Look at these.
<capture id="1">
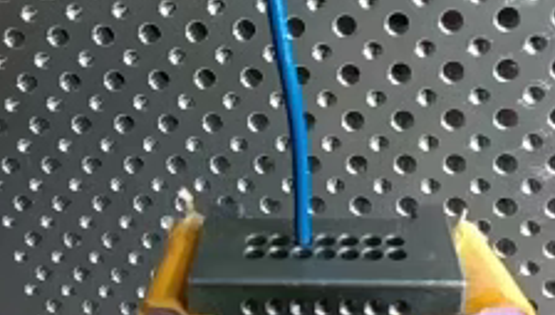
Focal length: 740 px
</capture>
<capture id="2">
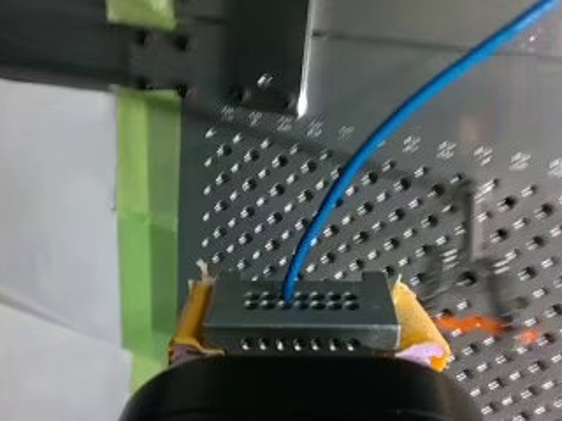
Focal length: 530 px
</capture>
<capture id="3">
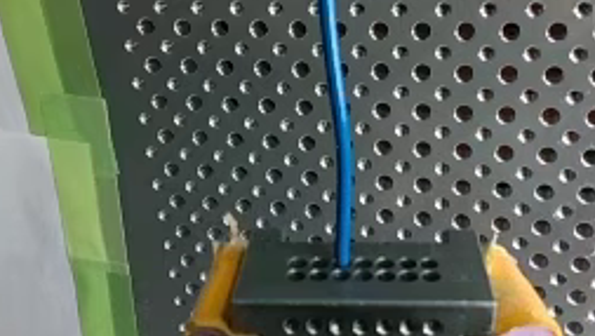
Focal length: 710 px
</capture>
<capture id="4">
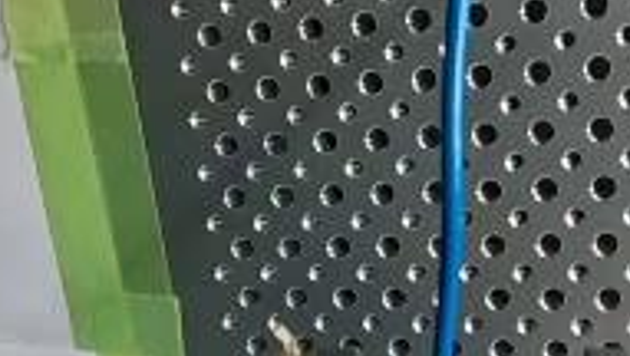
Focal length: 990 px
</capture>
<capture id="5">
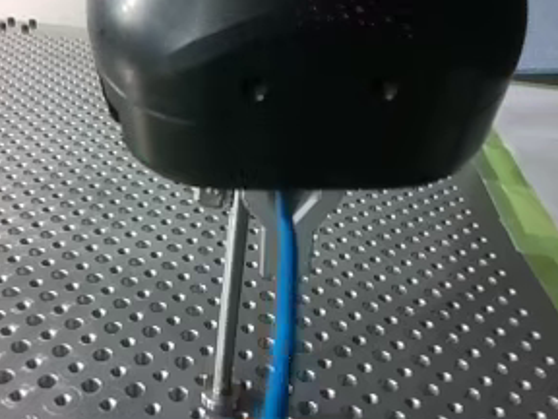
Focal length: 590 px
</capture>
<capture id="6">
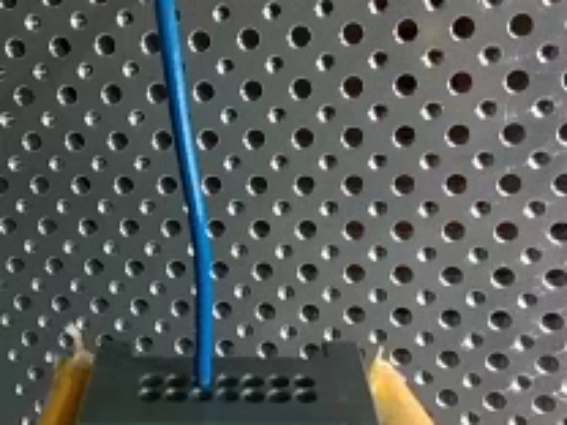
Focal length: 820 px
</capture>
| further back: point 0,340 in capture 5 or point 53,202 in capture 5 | point 53,202 in capture 5 |
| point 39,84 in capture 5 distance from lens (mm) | 601 |
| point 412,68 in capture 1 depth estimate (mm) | 286 |
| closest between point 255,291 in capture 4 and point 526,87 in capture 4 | point 526,87 in capture 4 |
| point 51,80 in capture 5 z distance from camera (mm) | 612 |
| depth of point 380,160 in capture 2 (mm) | 322 |
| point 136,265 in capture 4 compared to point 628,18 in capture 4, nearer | point 628,18 in capture 4 |
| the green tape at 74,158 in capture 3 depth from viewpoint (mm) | 416 |
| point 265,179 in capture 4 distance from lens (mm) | 378 |
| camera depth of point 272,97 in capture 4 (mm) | 372 |
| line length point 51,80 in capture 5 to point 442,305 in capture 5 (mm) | 466 |
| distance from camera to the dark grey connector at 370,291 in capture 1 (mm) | 105 |
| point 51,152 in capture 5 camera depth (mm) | 466 |
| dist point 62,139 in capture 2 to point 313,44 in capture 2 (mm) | 204 |
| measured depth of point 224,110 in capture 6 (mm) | 340 |
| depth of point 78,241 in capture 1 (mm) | 366 |
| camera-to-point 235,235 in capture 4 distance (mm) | 388 |
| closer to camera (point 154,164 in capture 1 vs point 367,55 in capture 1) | point 367,55 in capture 1 |
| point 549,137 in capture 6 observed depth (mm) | 324 |
